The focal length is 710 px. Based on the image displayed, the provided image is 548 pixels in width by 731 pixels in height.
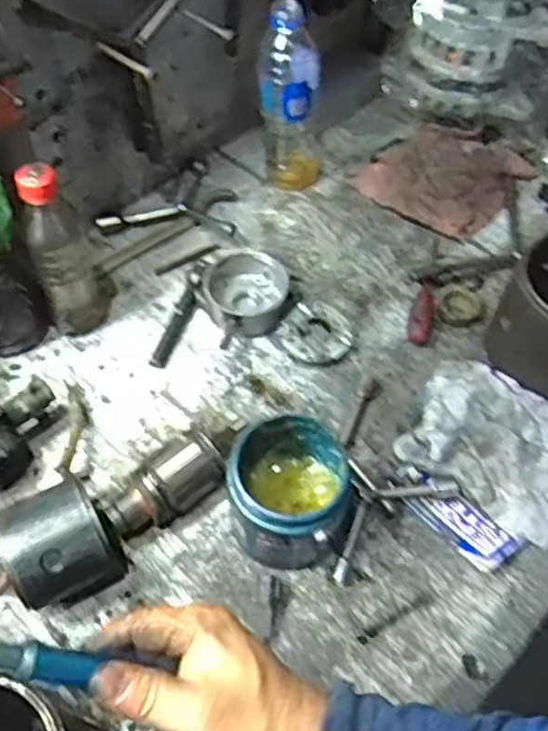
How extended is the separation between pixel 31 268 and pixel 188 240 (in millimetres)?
201

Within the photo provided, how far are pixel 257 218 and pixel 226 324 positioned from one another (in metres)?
0.171

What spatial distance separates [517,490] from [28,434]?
434 mm

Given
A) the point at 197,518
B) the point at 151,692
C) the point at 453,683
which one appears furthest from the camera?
the point at 197,518

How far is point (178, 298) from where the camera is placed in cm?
72.7

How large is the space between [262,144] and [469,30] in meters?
0.262

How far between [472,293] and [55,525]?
46.1cm

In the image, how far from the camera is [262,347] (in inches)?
27.78

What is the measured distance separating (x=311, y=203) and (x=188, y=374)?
27.1 cm

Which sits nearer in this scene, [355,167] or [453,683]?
[453,683]

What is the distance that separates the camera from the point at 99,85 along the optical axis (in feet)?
2.172

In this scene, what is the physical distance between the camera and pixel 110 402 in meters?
0.664

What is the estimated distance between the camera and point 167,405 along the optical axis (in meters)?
0.666

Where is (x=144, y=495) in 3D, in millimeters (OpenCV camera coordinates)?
(-103, 103, 567)

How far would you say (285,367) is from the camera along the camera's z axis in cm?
69.7

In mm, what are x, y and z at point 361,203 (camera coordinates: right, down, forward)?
(102, -189, 826)

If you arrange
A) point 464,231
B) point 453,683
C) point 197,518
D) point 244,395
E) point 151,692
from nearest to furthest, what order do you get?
point 151,692, point 453,683, point 197,518, point 244,395, point 464,231

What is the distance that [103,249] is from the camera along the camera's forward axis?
770mm

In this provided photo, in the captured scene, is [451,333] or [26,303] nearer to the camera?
[26,303]

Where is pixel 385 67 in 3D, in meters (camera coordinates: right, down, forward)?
(0.138, -0.370, 0.875)

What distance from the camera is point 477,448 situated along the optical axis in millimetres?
638

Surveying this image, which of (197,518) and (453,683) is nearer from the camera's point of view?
(453,683)

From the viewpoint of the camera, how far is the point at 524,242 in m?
0.773
